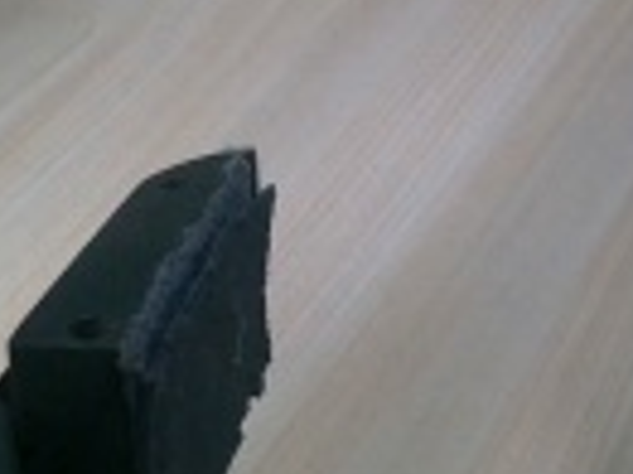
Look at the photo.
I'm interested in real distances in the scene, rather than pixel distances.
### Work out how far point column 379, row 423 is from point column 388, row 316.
0.021 m

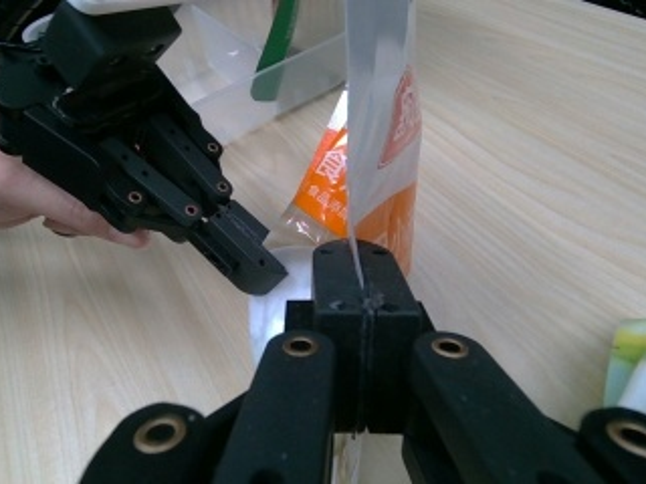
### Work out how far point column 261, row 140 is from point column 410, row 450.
0.318 m

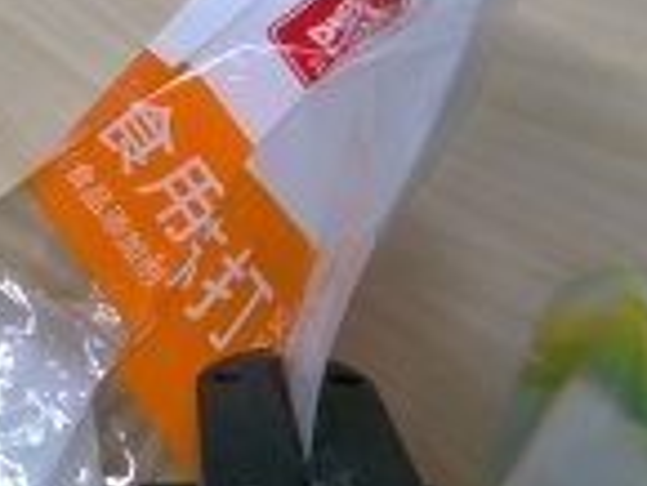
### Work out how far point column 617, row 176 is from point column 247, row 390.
0.146 m

